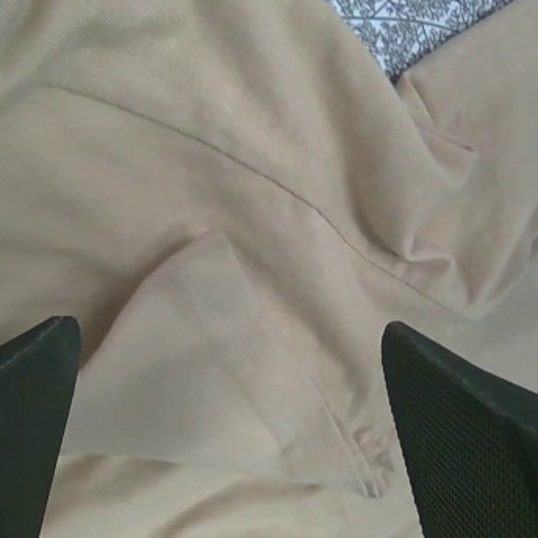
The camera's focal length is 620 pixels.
How far is the fingertip position from the tan cloth seen at (68,100), in m? Round it.
0.07 m.
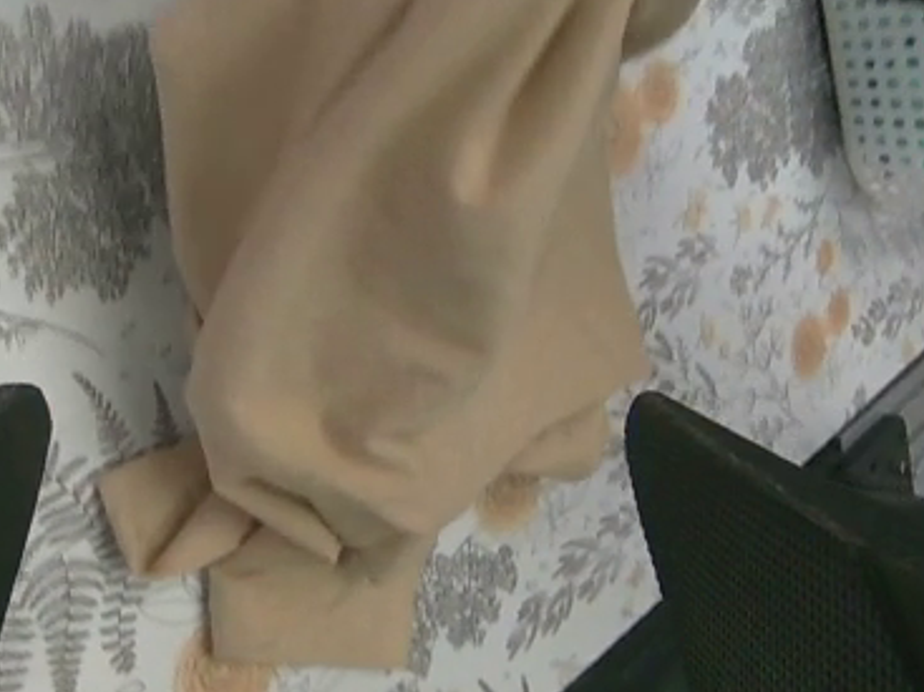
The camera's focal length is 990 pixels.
How far is the fingertip position from the tan cloth seen at (404,21), in m? Round it.
0.11 m.
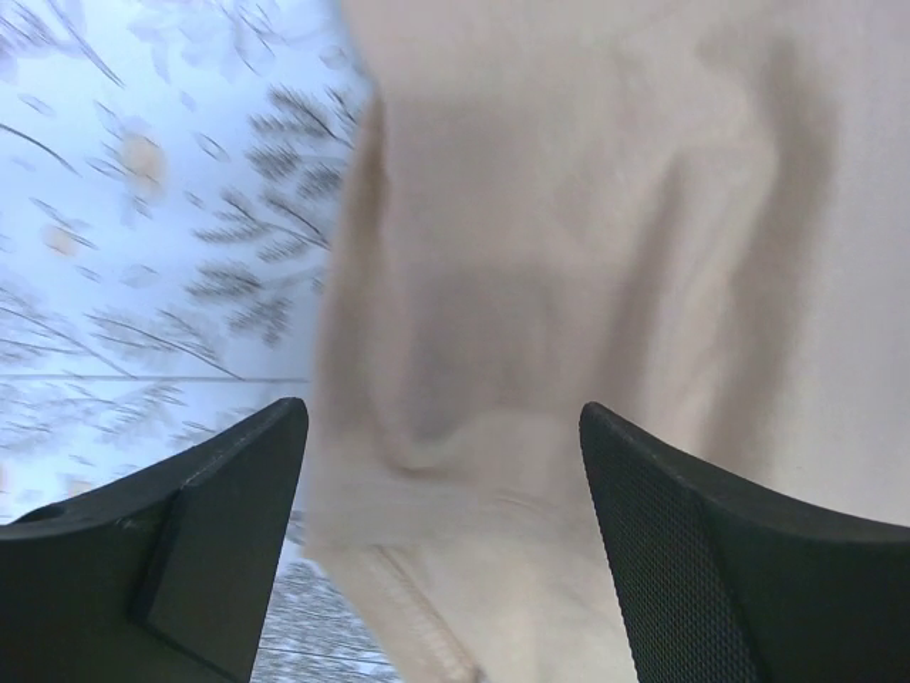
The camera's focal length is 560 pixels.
How far is the fingertip position from the tan cloth seen at (627,205), in m? Round it.
0.08 m.
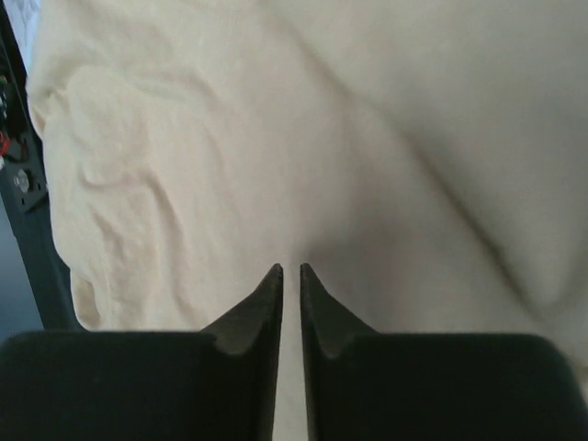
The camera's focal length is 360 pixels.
How far is the fingertip position from the tan cloth seen at (392,144), in m? Round it.
0.06 m.
